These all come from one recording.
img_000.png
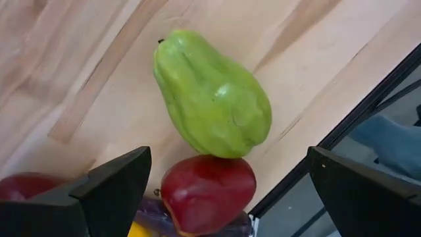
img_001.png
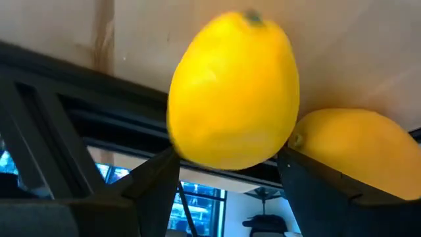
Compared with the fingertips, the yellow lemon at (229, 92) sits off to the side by 0.4 cm left.
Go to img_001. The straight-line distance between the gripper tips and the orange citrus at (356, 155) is 5.9 cm.
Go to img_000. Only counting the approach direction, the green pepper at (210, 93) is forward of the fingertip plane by 4.2 cm.
